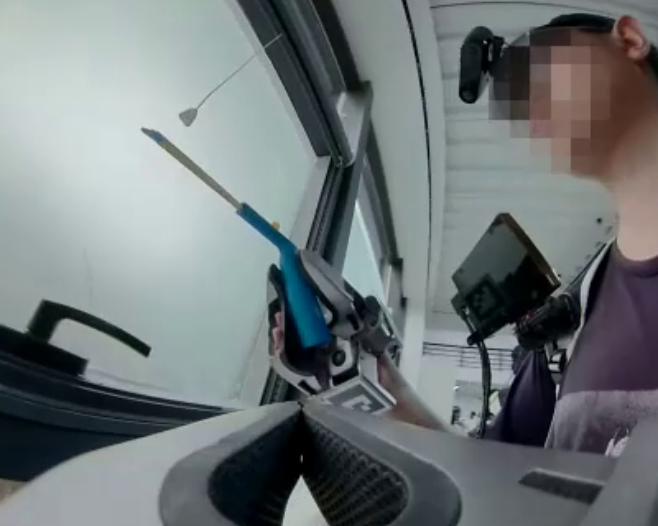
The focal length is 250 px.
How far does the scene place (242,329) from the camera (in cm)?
47.7

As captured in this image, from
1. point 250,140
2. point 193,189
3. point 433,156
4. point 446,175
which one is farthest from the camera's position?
point 446,175

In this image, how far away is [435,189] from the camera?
176.6 centimetres

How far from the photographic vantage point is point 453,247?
256.9 centimetres

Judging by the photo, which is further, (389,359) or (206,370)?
(206,370)

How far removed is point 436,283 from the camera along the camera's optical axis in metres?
3.113

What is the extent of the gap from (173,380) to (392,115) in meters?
1.535

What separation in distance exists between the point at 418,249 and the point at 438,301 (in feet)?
5.380

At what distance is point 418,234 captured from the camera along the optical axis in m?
2.144

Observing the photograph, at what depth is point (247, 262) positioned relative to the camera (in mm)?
500

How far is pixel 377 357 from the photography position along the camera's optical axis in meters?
0.258

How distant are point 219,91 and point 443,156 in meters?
1.512

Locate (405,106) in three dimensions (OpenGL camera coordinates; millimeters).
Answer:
(429, 856, -1241)

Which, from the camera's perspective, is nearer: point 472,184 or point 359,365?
point 359,365

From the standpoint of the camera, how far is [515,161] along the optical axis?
1.618 m

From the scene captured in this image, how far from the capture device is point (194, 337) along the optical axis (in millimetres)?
360

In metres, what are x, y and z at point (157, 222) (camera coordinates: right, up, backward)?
(-0.242, 0.062, -0.303)

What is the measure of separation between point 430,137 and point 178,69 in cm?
147.4

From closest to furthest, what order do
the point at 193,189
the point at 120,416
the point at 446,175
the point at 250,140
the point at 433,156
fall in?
the point at 120,416
the point at 193,189
the point at 250,140
the point at 433,156
the point at 446,175

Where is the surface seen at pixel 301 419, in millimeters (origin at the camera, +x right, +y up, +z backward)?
(-10, -66, -91)

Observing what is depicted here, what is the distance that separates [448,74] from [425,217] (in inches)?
40.79

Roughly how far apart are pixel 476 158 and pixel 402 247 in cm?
98.8

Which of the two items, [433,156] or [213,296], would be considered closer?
[213,296]
